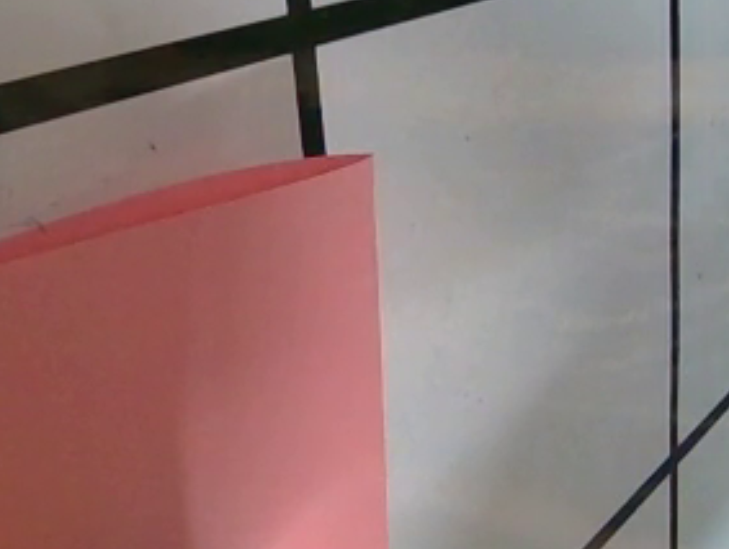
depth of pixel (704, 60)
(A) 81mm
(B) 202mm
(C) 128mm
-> B
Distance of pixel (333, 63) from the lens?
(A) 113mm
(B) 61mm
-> A
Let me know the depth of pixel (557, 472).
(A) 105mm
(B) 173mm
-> B
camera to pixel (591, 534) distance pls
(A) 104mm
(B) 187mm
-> B
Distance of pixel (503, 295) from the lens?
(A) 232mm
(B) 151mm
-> B
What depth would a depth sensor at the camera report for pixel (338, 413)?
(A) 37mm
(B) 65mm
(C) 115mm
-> C
